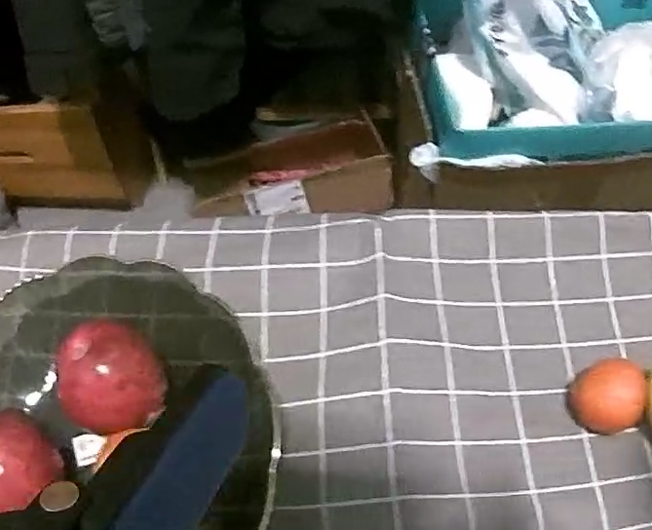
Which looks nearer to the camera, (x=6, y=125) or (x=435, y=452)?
(x=435, y=452)

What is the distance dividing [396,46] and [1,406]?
21.22 inches

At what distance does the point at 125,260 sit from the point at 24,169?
1.964ft

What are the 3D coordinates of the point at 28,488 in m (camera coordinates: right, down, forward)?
(-0.181, 0.130, 0.303)

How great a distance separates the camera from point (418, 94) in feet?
1.97

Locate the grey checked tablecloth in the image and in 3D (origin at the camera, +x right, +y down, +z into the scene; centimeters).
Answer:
(477, 280), at (10.2, 1.1, 39.7)

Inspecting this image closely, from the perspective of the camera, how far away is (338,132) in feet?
2.73

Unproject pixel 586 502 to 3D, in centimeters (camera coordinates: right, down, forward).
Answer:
(14.3, 14.5, 30.9)

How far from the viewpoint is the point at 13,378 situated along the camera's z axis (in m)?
0.40

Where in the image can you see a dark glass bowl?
[145, 309]

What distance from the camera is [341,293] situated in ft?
1.30

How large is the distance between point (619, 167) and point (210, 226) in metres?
0.41

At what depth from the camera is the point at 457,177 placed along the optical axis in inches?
22.16

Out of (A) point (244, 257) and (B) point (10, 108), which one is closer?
(A) point (244, 257)

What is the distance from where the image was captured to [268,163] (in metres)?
0.85

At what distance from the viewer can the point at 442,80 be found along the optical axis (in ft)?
1.81

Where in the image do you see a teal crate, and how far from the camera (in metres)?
(594, 135), 0.518 metres

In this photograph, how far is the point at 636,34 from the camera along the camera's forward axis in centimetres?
51.4

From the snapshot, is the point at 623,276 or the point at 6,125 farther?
the point at 6,125

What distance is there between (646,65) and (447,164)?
9.63 inches
